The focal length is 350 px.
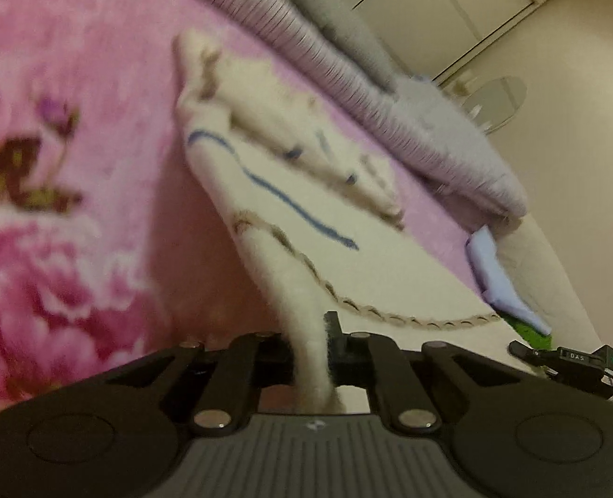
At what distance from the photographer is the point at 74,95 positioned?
0.21 metres

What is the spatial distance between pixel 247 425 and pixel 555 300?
1446 millimetres

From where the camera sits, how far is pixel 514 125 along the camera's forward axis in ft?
5.67

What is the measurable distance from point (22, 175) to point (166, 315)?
4.70 inches

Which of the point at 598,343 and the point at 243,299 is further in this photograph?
the point at 598,343

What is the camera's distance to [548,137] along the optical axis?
154.3 cm

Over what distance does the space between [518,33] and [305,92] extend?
2.28 m

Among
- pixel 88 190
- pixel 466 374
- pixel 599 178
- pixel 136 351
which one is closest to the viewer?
pixel 466 374

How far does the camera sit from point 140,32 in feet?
1.17

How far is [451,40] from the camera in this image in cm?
203.2

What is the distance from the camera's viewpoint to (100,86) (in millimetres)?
243

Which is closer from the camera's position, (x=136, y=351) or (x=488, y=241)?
(x=136, y=351)

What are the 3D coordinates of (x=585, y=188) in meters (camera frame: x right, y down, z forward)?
(1.364, -0.283, 1.306)

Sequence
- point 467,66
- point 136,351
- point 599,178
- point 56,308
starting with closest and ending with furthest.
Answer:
point 56,308, point 136,351, point 599,178, point 467,66

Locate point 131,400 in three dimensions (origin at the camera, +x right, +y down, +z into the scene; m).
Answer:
(-0.037, 0.032, 0.063)

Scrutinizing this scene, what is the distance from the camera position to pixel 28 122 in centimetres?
16.4

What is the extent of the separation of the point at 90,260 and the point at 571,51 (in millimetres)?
2625

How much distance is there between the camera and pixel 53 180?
16.6 centimetres

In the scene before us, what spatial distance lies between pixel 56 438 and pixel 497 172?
1.36 m

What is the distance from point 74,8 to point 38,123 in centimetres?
23.0

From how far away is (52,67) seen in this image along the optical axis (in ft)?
0.67

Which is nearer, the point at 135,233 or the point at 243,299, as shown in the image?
the point at 135,233

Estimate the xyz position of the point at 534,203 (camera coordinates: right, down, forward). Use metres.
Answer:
(1.148, -0.220, 1.495)
